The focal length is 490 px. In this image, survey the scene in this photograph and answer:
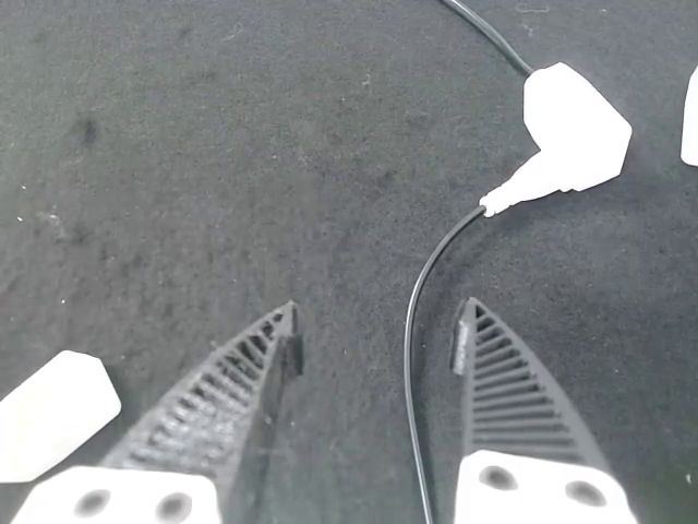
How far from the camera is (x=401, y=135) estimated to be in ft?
0.77

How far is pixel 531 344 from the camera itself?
18.0 centimetres

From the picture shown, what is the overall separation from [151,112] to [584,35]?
0.744 ft

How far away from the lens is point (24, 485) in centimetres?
19.8

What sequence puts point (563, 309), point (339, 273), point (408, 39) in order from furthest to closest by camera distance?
point (408, 39) > point (339, 273) > point (563, 309)

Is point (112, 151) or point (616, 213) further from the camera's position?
point (112, 151)

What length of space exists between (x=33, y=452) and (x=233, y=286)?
9.7 centimetres

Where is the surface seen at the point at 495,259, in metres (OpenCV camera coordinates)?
(0.061, 0.002, 0.198)

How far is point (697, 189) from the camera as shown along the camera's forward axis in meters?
0.19

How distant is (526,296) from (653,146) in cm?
8.5

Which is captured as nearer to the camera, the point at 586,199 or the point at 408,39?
the point at 586,199

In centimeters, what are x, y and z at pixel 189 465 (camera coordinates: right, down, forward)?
(-2.5, 3.5, 8.2)

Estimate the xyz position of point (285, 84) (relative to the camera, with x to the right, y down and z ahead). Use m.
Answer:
(-0.031, -0.091, 0.266)

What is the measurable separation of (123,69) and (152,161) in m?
0.08

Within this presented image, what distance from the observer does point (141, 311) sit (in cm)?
22.2

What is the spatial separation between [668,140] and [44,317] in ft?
0.93

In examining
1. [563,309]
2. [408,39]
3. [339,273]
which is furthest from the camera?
[408,39]

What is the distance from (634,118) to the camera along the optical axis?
212 millimetres

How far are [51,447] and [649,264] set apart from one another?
9.20 inches

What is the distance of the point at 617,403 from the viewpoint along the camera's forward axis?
0.17 metres

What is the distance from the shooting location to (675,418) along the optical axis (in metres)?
0.16

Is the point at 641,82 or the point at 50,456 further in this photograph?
the point at 641,82

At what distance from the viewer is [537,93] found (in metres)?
0.21
